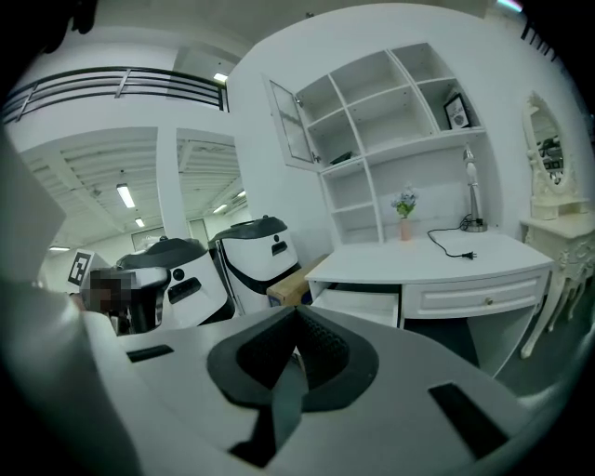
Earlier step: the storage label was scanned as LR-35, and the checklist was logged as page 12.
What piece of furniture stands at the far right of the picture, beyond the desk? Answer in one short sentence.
It is an ornate cream dressing table with a mirror.

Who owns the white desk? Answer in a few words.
The photo can't tell.

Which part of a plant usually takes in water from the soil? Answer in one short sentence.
The roots usually take in water from the soil.

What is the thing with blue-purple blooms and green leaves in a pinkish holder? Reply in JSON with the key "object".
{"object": "vase of flowers"}

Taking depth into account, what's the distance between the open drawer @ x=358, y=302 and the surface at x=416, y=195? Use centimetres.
59.0 centimeters.

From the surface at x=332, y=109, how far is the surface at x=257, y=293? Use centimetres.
139.7 centimeters.

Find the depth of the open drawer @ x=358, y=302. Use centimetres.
56.9 centimeters.

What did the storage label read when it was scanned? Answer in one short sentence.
The storage label read LR-35.

